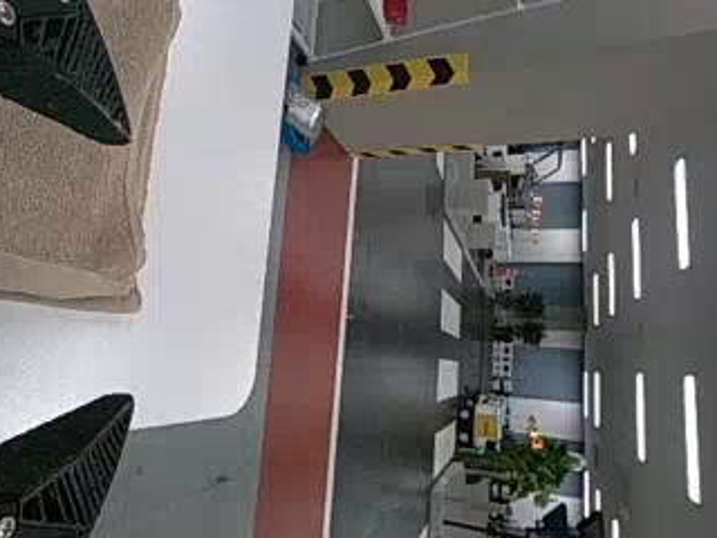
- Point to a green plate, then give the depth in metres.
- I'd need a view that shows the green plate, and this one doesn't.
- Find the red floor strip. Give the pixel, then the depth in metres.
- (305, 279), 2.5 m
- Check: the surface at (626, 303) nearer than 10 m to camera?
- Yes.
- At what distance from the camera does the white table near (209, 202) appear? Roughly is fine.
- Approx. 0.4 m.
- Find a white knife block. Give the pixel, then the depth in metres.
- The camera can't see the white knife block from here.
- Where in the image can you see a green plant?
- (529, 474)
